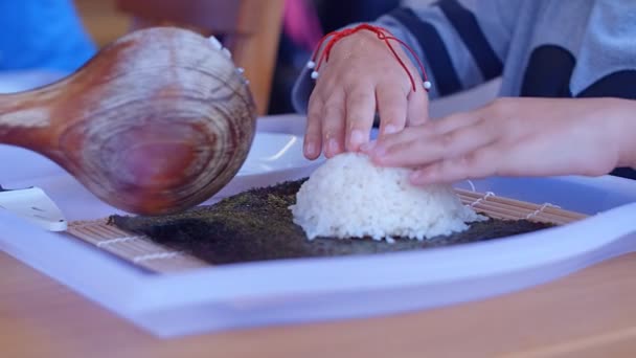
The mound of white rice — how long is it, in centimeters?
Answer:
10.5
depth of the bamboo sushi rolling mat
Give it in centimeters.
Answer:
63.6
what is distance between the mound of white rice at column 376, row 203 and the bamboo sushi rolling mat at column 184, row 261
Give it in centimeters.
Answer:
11.4
Distance of the sheet of nori at column 278, row 230 from the lens, in centimeters?
Answer:
67.9
